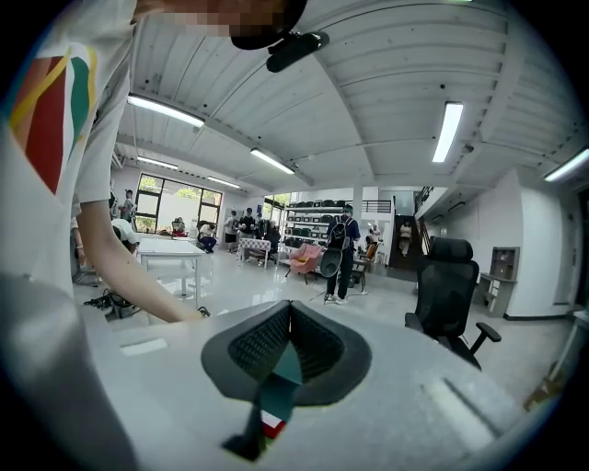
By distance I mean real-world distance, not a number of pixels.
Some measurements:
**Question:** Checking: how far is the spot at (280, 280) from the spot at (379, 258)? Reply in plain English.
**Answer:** Straight line: 3.82 m.

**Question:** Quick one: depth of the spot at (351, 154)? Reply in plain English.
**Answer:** It's 2.44 m away.

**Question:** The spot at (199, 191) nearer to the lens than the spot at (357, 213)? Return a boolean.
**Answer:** False

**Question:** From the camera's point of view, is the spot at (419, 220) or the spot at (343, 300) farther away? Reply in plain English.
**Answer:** The more distant is the spot at (419, 220).

